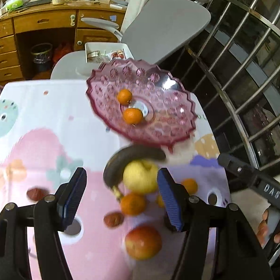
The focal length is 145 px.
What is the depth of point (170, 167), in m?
0.32
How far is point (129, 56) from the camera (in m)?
0.71
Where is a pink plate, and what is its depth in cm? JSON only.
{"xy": [177, 118], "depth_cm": 35.2}
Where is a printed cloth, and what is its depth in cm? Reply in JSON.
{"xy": [32, 120], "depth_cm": 29.6}
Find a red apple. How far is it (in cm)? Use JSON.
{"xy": [143, 242], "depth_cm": 18.0}
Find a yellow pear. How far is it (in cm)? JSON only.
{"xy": [141, 176], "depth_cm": 23.3}
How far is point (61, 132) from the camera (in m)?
0.30
